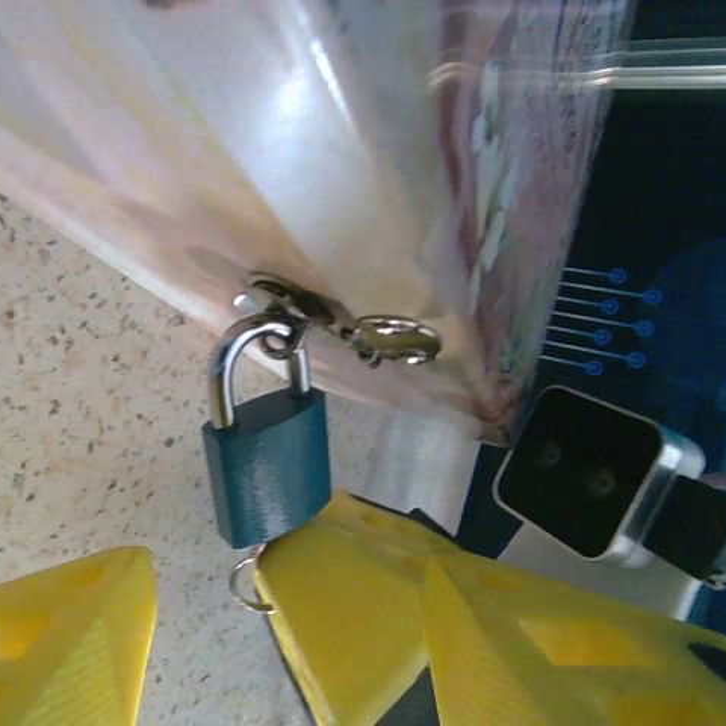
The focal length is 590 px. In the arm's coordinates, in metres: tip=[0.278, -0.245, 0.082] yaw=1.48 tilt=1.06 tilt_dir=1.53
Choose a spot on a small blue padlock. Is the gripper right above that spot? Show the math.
Small blue padlock: at (268, 465)
Where the gripper would land: (0, 455)
Offset right in the picture: about 0.014 m
Offset up in the picture: about 0.009 m
Picture right, in the arm's axes = (cos(yaw), sin(yaw)) = (cos(1.48), sin(1.48)) = (0.091, 0.996)
Picture up, in the arm's axes = (-sin(yaw), cos(yaw)) = (-0.996, 0.091)
Move = offset right * picture right + offset up * picture up = 0.014 * (0.091, 0.996) + 0.009 * (-0.996, 0.091) = (-0.008, 0.015) m
Target = tip + move = (0.278, -0.245) + (-0.008, 0.015) = (0.270, -0.230) m
Distance to move = sqrt((-0.008)^2 + 0.015^2) = 0.017 m
Lined up (within 0.02 m)? 0.017 < 0.02, so yes
